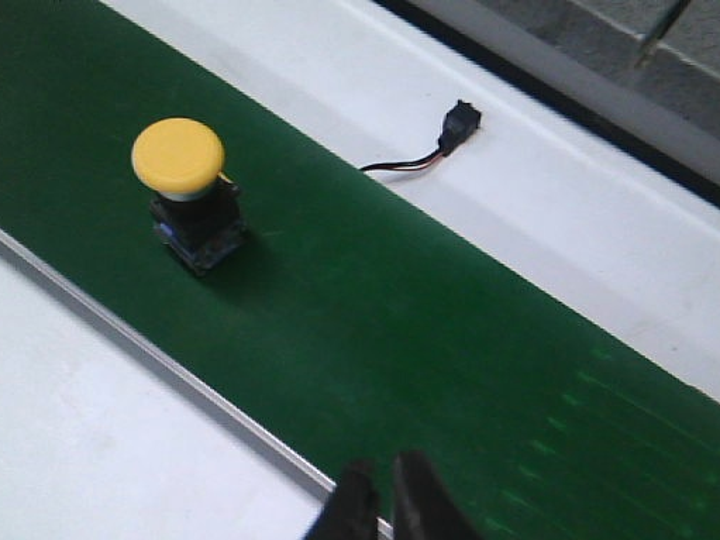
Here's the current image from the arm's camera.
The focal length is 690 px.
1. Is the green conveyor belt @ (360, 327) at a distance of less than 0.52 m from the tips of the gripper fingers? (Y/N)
Y
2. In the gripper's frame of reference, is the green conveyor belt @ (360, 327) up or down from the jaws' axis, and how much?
0.054 m down
